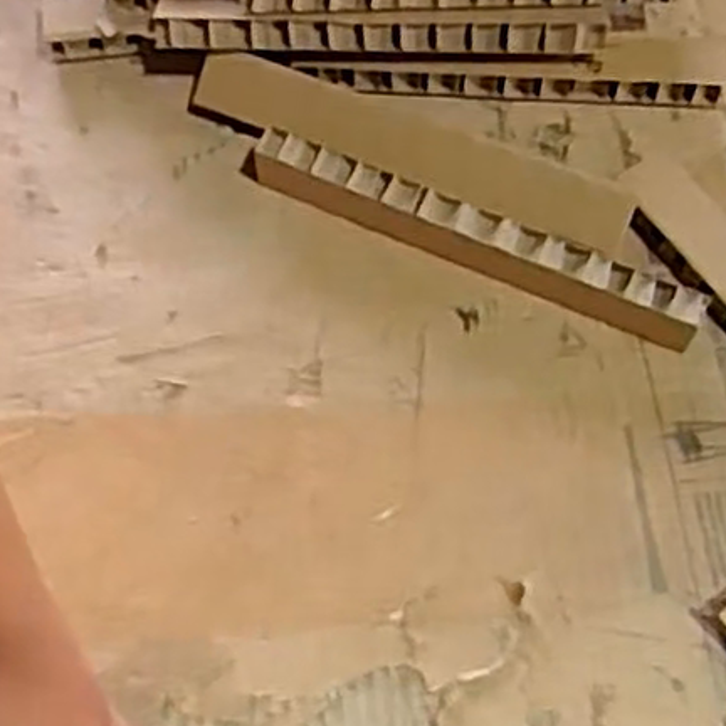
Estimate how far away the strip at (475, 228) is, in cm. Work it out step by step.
Edges: (251, 150), (702, 327)
Actual span ≈ 21.2 cm
Span in the image = sqrt((702 - 251)^2 + (327 - 150)^2) = 484 px
Focal length ≈ 1150 px
Distance from the camera = focal length * actual span / span in the image = 1150 * 21.2 / 484 = 50.4 cm
